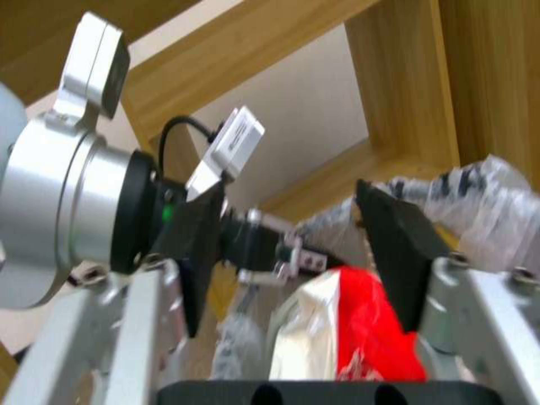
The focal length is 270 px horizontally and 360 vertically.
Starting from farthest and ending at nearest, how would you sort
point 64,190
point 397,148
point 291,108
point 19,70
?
point 291,108
point 397,148
point 19,70
point 64,190

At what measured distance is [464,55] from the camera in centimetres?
58.9

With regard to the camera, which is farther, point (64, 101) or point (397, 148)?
point (397, 148)

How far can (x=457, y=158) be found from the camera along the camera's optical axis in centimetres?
58.6

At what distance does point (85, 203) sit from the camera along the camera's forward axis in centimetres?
14.5

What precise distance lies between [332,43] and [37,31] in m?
0.832

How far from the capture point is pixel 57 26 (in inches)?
23.43

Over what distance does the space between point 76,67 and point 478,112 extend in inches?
29.12

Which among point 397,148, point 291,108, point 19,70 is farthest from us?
point 291,108

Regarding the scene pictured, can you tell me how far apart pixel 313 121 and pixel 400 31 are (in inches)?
17.31

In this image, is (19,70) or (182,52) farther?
(19,70)

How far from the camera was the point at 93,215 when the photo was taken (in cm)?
14.6

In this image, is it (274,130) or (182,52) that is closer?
(182,52)

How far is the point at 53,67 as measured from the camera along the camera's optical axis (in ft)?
2.020

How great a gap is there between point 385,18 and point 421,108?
0.590 ft

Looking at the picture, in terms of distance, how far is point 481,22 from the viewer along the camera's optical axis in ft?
1.729

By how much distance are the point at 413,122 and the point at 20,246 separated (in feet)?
2.454

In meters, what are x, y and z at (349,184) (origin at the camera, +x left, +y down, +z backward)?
(-0.223, -0.039, -0.776)

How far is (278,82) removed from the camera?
96.8cm

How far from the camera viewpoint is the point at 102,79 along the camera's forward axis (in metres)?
0.161

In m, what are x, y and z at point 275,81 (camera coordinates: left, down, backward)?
(-0.016, -0.321, -0.965)

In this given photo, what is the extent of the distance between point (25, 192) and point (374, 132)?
35.40 inches

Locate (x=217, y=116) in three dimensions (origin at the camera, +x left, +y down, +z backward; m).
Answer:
(0.184, -0.221, -0.939)
